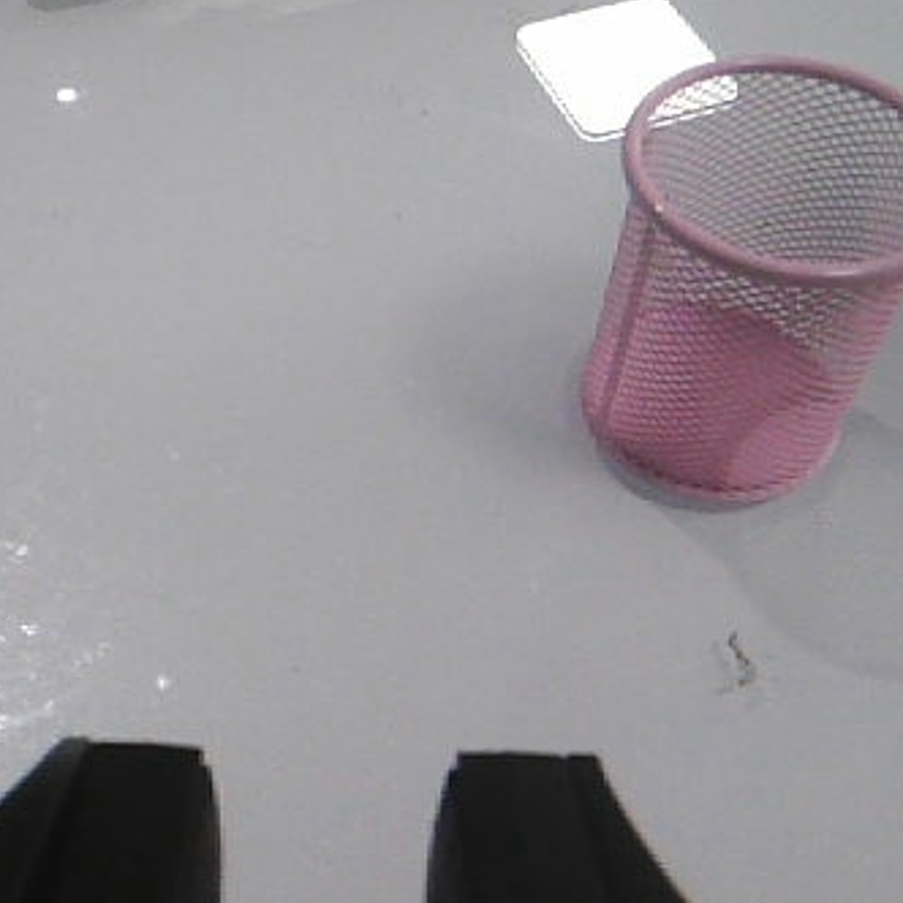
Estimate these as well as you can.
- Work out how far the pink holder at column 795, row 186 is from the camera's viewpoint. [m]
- 0.390 metres
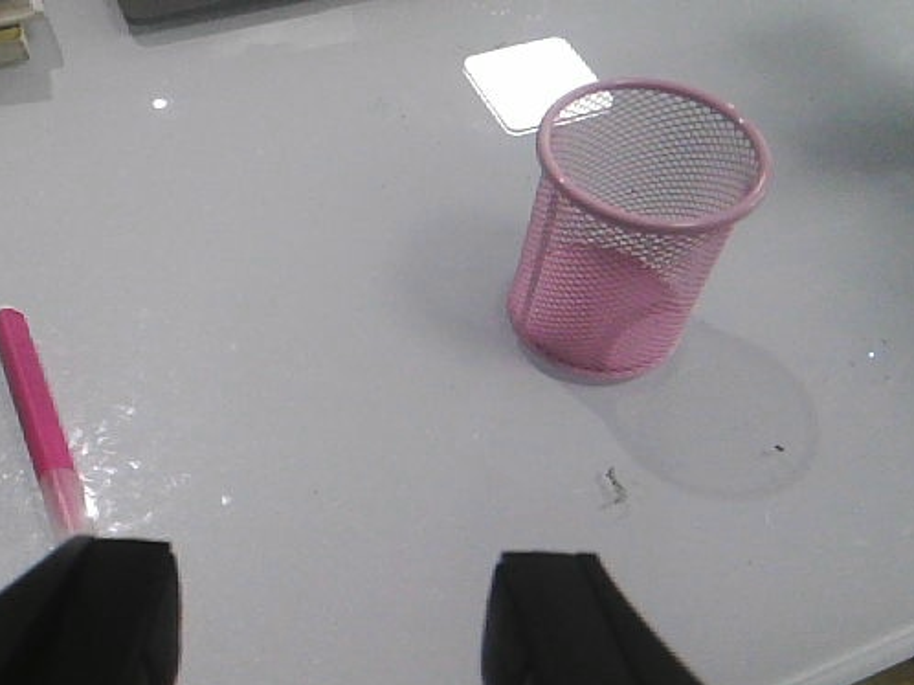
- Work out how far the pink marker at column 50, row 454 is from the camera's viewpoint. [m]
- 0.365 metres
